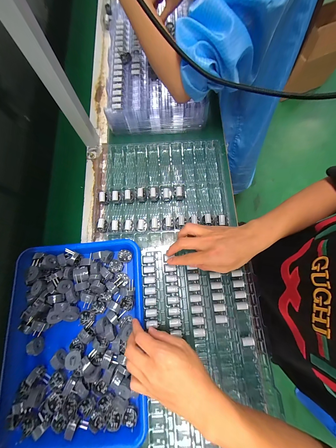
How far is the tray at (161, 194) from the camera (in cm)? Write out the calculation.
Endpoints: (96, 195), (225, 195)
Real size ≈ 28.9 cm
Size in the image = 225 − 96 = 129 px
Focal length ≈ 180 px
Depth = focal length × real size / size in the image = 180 × 28.9 / 129 = 40.3 cm
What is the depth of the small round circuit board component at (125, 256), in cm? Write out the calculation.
Endpoints: (117, 256), (132, 256)
Real size ≈ 3.0 cm
Size in the image = 132 − 117 = 15 px
Depth = focal length × real size / size in the image = 180 × 3.0 / 15 = 36.0 cm
